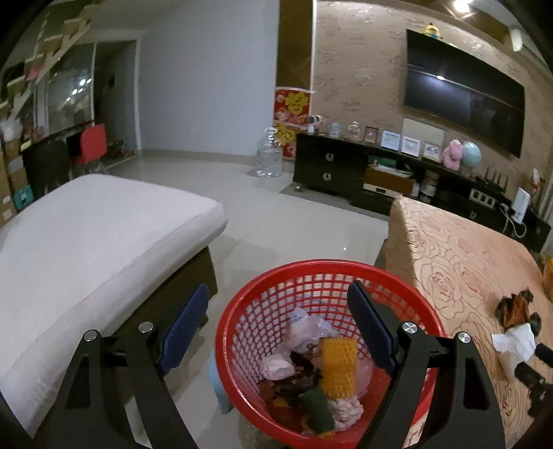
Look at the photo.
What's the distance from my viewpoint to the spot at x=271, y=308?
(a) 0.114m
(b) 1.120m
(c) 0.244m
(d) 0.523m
(c)
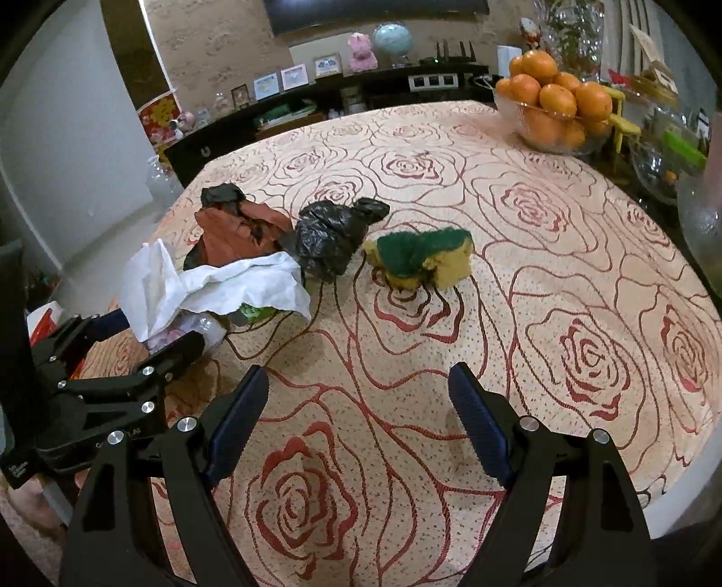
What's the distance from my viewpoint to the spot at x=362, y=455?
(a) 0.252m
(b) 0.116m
(b)
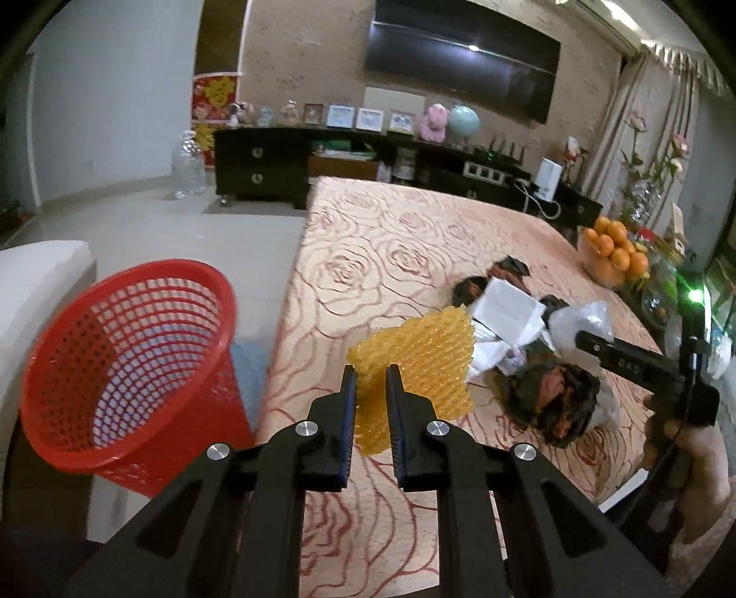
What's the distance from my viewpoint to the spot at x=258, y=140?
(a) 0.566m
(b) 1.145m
(b)
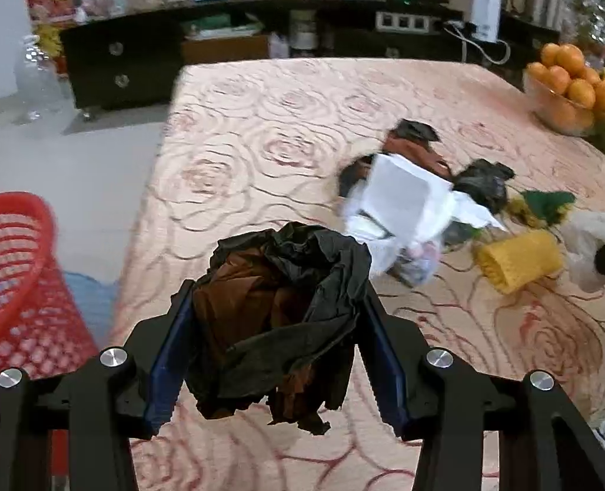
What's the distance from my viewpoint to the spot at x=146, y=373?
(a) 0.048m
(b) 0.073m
(b)
